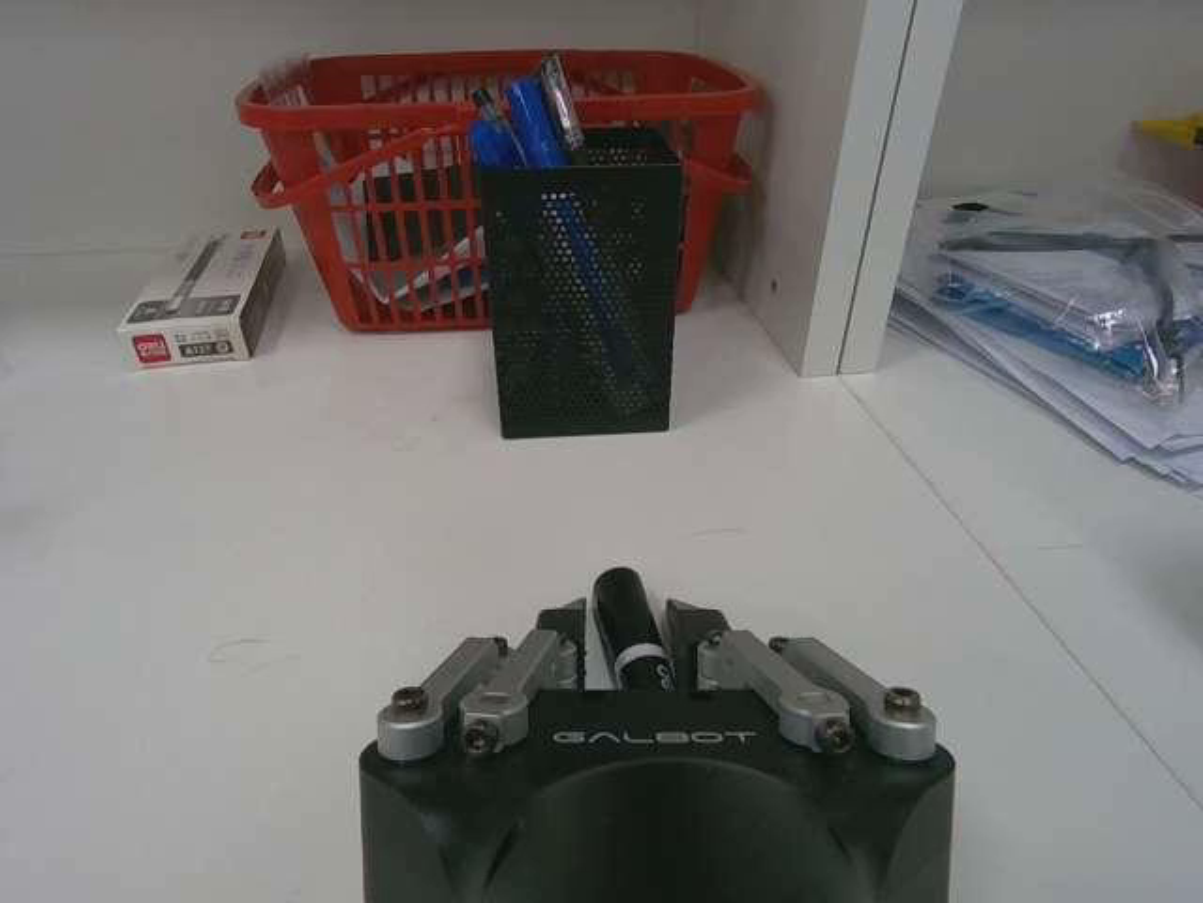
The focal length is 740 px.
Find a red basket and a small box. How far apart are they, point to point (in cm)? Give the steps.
Red basket: pixel (369, 164), depth ~ 31.6 cm
Small box: pixel (202, 311), depth ~ 36.4 cm
Gap across the image ~ 11.1 cm
Depth gap = 36.4 - 31.6 = 4.8 cm
Straight-line distance = sqrt(gap across the image**2 + depth gap**2) = sqrt(11.1**2 + 4.8**2) = 12.1 cm
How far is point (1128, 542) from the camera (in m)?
0.257
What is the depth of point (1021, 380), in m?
0.334
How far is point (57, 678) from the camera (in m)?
0.210
